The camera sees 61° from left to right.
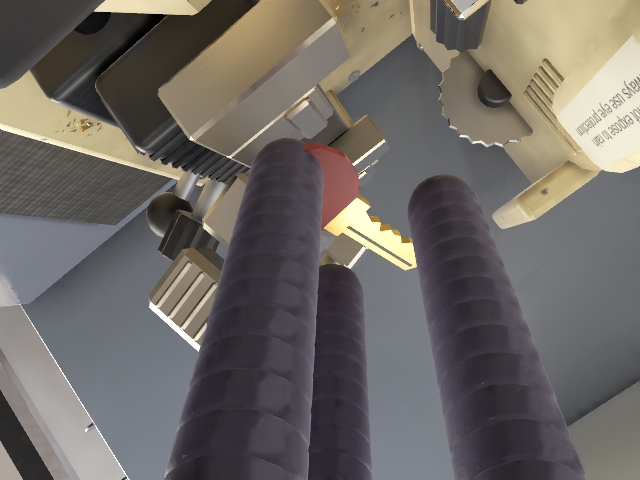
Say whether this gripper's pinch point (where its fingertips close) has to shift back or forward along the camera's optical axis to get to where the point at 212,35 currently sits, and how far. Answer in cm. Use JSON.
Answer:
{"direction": "forward", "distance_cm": 2.6}

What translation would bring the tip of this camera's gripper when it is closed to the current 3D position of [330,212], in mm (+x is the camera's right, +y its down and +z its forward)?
(-6, 1, -8)

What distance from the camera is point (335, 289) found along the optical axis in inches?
5.33

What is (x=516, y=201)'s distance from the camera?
287 millimetres

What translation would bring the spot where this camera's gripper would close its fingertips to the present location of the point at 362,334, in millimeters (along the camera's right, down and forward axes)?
(1, 30, -11)

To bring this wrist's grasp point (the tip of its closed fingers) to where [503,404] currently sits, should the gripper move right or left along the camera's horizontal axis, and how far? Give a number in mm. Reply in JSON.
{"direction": "right", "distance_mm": 17}

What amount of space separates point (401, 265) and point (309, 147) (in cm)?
4.8

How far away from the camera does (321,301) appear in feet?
0.434

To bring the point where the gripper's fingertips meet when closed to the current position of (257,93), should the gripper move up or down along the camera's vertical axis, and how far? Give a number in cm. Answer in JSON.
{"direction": "up", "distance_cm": 3.1}

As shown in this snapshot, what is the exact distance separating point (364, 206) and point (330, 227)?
0.010m

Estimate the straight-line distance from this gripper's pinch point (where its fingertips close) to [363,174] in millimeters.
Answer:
178

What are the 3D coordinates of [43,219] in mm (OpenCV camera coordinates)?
(-208, -15, 407)

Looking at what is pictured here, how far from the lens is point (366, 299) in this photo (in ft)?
1.613

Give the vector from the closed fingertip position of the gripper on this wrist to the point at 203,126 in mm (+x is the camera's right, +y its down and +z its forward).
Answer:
(-39, -23, 3)

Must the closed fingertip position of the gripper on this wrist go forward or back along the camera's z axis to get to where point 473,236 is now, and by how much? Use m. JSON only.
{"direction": "back", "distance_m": 0.033}

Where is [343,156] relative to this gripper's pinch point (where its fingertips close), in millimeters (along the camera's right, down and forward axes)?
(-3, -11, -18)

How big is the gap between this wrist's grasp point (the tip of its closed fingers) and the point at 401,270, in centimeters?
35.3

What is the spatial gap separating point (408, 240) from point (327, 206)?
0.028 m

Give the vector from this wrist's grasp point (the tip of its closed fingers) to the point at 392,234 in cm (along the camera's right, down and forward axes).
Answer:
(1.0, 0.6, 0.1)

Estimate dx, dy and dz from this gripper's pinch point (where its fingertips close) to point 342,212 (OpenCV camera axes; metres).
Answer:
(-0.003, 0.001, -0.007)
